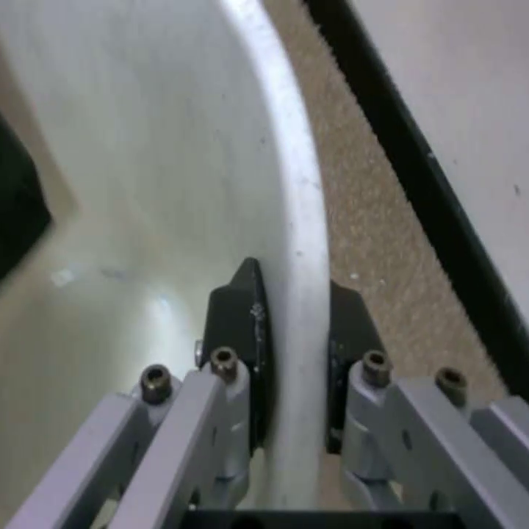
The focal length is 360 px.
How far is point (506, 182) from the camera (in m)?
0.34
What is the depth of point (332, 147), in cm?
45.2
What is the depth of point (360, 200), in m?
0.44
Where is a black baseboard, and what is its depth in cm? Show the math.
Position in the image: (497, 320)
Edges: (428, 237), (466, 217)
Size in the image = √((466 − 428)² + (237 − 217)²) = 43 px
Actual size ≈ 4.8 cm
Distance from the camera = focal length × actual size / size in the image = 360 × 4.8 / 43 = 40.2 cm
